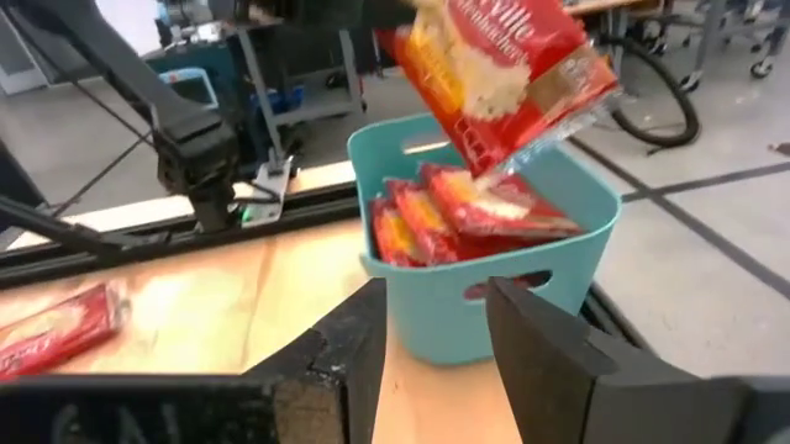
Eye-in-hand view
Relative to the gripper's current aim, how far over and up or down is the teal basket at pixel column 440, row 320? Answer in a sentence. 1.8 cm to the right and 10.1 cm down should do it.
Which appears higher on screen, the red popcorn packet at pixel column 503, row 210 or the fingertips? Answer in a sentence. In the camera image, the red popcorn packet at pixel column 503, row 210 appears higher than the fingertips.
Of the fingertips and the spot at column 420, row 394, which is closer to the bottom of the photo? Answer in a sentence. The spot at column 420, row 394 is nearer the bottom of the photo than the fingertips.
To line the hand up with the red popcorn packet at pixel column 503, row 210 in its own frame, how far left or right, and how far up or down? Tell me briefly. Go 7.4 cm to the right and 4.7 cm down.
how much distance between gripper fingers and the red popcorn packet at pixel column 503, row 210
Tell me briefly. roughly 22.6 cm
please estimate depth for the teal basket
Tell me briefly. Depth: 27.1 cm.
